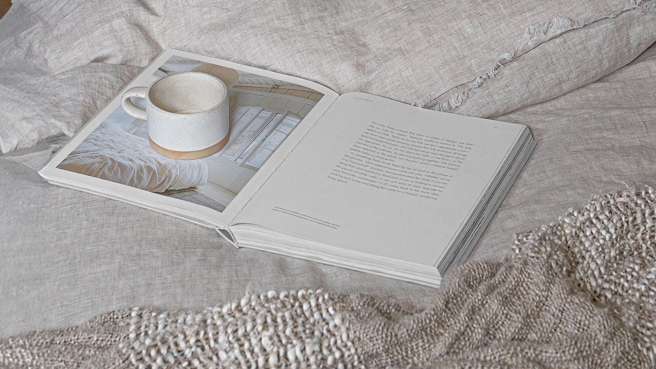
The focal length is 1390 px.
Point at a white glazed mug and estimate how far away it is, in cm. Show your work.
Position in the image: (183, 114)
Edge pixels: (121, 98), (229, 125)
Span in pixels = √((229 − 121)² + (125 − 98)²) = 111 px
Real span ≈ 13.5 cm
Depth = focal length × real span ÷ span in pixels = 1390 × 13.5 ÷ 111 = 169.1 cm
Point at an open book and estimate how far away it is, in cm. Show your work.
Position in the image: (312, 172)
Edge pixels: (64, 148), (505, 192)
Span in pixels = √((505 − 64)² + (192 − 148)²) = 443 px
Real span ≈ 53.1 cm
Depth = focal length × real span ÷ span in pixels = 1390 × 53.1 ÷ 443 = 166.6 cm
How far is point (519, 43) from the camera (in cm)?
178.6
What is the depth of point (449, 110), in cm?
178.4
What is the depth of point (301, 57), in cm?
179.2
